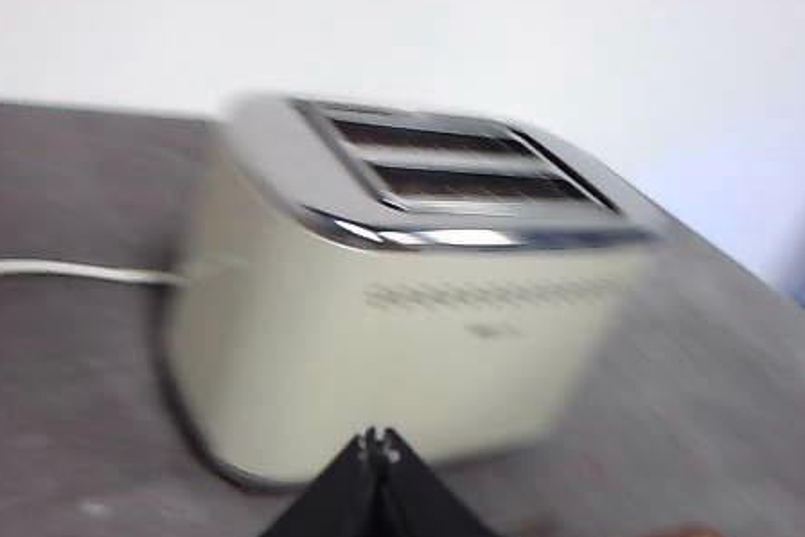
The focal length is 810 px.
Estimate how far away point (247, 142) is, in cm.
39.0
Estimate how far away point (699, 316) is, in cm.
81.9
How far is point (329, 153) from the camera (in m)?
0.400
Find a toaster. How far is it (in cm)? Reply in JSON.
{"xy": [421, 273], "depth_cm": 37.1}
